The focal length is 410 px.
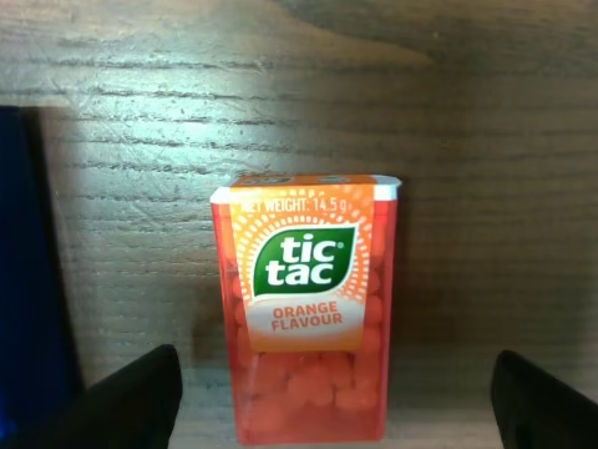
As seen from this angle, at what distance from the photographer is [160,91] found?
9.1 centimetres

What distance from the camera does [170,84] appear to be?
0.298 ft

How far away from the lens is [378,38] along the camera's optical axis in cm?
8.7

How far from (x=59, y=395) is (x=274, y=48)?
9.9cm

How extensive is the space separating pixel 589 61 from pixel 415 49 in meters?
0.041

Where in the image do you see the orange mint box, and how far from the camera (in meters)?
(307, 311), 0.085 meters

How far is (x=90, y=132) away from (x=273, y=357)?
0.064 meters

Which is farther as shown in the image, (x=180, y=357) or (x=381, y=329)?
(x=180, y=357)

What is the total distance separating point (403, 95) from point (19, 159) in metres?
0.086

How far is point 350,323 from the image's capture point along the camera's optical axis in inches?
3.36

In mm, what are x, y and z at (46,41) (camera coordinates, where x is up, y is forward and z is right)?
(39, 89, -53)

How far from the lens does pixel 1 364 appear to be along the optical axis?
9.1 cm

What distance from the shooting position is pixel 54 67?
0.090 m

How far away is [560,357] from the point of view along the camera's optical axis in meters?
0.107

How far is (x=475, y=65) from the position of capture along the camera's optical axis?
0.088 meters

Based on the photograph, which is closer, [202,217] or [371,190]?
[371,190]

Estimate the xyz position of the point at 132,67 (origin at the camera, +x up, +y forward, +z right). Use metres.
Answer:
(0.034, 0.090, -0.036)
